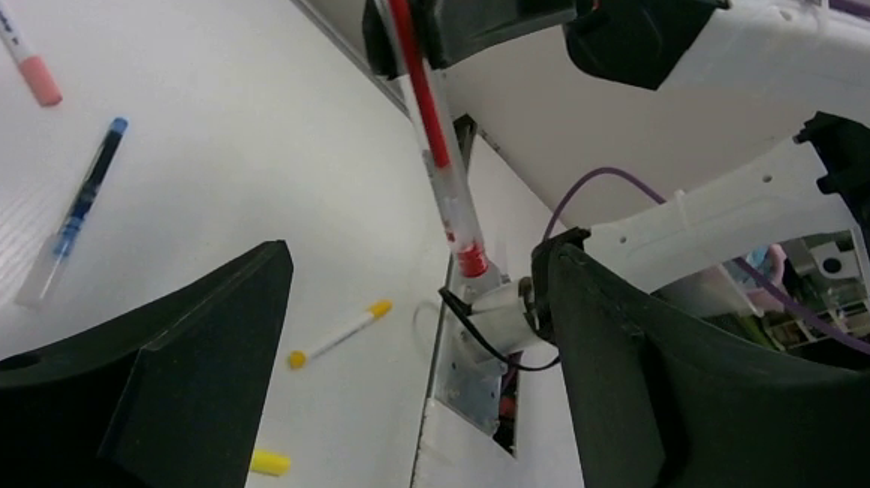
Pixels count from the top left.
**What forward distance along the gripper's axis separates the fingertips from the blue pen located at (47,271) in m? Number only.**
0.096

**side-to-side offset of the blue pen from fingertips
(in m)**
left by 0.218

